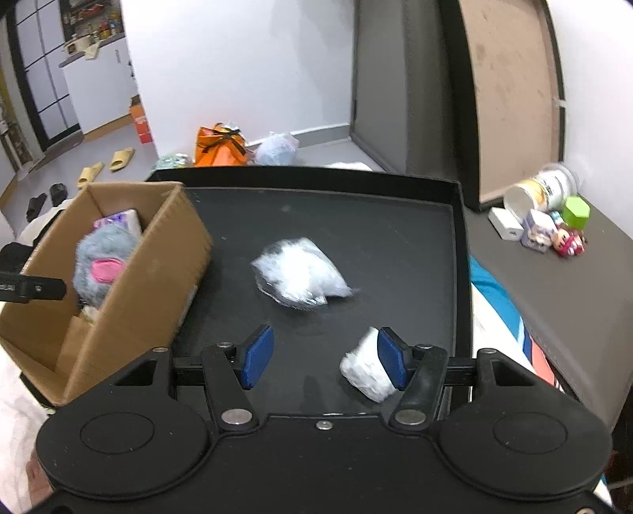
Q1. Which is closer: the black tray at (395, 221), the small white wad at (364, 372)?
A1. The small white wad

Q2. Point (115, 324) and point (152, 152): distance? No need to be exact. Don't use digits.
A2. One hundred sixty-one centimetres

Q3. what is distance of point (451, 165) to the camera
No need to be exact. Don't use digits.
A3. Forty centimetres

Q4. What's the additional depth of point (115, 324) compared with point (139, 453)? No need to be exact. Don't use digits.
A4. Twelve centimetres

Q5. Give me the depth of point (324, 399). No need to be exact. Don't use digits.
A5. Twenty centimetres

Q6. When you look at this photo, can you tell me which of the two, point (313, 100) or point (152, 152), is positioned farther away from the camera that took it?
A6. Point (152, 152)

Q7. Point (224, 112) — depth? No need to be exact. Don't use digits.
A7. One hundred five centimetres

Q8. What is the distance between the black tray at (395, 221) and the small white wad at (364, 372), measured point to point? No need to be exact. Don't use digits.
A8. Seventeen centimetres

